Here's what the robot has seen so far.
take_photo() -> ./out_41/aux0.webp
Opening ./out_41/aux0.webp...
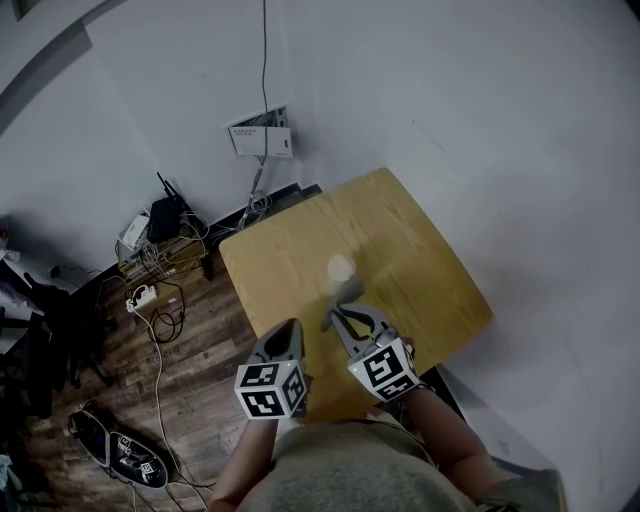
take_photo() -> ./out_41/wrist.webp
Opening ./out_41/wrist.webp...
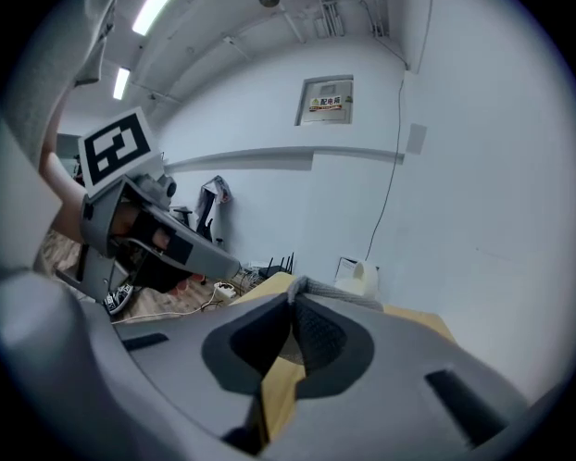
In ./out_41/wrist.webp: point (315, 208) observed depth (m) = 1.03
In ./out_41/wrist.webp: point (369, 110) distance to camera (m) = 0.72
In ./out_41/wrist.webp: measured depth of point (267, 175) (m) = 1.30
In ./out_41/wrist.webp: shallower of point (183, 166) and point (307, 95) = point (307, 95)
